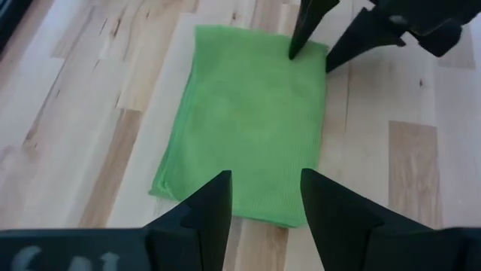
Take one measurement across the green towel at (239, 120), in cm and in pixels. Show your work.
Physical size ≈ 15.1 cm
Endpoints: (180, 107), (320, 139)
Apparent size = √((320 − 180)² + (139 − 107)²) = 144 px
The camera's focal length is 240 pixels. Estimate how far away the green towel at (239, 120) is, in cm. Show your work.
Depth = focal length × physical size ÷ apparent size = 240 × 15.1 ÷ 144 = 25.2 cm
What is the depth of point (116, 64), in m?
0.302
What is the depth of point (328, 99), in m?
0.264
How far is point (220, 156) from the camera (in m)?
0.243
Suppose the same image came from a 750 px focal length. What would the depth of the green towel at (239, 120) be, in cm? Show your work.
Depth = focal length × physical size ÷ apparent size = 750 × 15.1 ÷ 144 = 78.6 cm
